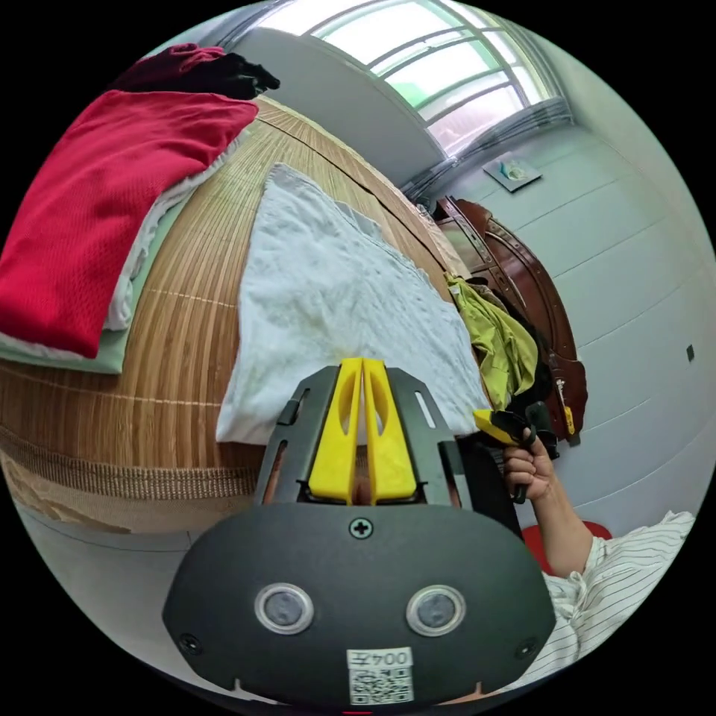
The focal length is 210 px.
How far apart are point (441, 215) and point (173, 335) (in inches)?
117.27

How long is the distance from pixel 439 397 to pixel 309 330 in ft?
0.835

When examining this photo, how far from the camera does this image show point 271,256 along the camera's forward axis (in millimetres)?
196

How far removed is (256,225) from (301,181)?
18.7cm

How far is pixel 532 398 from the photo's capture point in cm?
93.3

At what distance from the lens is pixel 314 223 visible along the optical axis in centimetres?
27.5

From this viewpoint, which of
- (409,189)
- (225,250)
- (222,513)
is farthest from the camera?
(409,189)

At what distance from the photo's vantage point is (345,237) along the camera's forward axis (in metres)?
0.324

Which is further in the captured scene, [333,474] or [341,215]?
[341,215]

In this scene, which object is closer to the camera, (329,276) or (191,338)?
(191,338)

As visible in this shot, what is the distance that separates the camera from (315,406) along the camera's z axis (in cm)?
8.9

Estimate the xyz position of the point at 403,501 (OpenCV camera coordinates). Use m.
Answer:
(0.014, 0.046, 0.060)

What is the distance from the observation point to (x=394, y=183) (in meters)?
2.218

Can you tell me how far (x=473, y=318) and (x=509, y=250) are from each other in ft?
5.434

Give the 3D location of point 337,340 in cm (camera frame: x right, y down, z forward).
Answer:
(-2.2, -2.3, 20.7)

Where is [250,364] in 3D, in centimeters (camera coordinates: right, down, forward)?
(-7.1, 0.0, 12.6)

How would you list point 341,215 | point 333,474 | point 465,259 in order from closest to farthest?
point 333,474 → point 341,215 → point 465,259

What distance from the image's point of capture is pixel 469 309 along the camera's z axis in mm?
908

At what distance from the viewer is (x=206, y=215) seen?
6.44 inches

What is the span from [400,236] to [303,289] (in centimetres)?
71.4

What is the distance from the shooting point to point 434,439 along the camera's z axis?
0.251 feet

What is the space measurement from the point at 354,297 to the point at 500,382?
2.722ft

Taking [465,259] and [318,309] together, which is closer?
[318,309]
